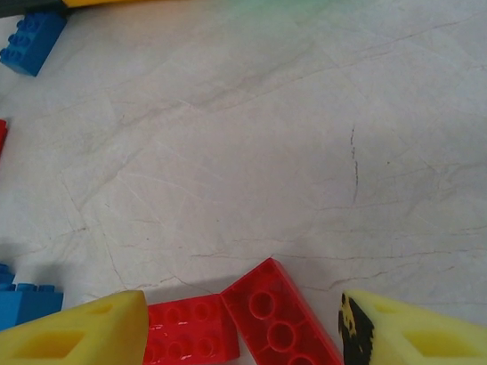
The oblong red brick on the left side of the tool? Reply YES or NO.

NO

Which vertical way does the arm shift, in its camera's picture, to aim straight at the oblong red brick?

Head down to aim at the oblong red brick.

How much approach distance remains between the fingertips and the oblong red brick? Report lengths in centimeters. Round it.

Around 4 cm forward.

